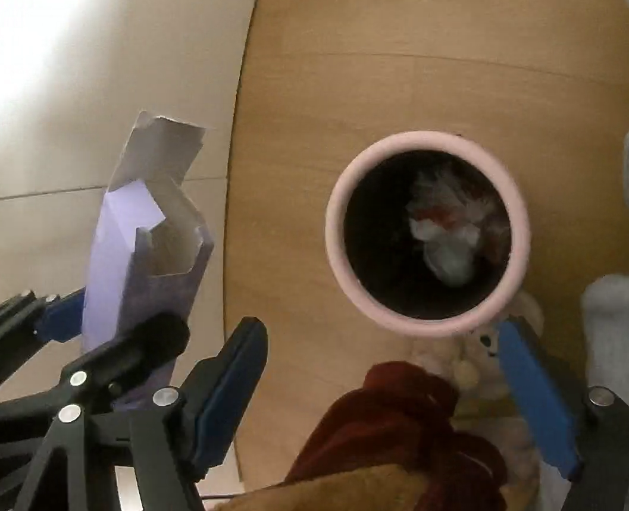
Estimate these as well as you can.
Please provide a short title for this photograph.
Robotic grippers near a round bin
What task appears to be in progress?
An empty carton appears to be in the process of being discarded into a bin.
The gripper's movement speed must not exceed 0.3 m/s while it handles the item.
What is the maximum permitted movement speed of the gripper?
The maximum permitted movement speed is 0.3 m/s.
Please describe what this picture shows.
The picture shows black and blue gripper fingers by an open purple carton and a round container with a pink rim, with soft, plush-like items on a wood-patterned floor.
I need to know: is the spot at [296, 232] nearer the camera than the carton located at [137, 257] is?
no
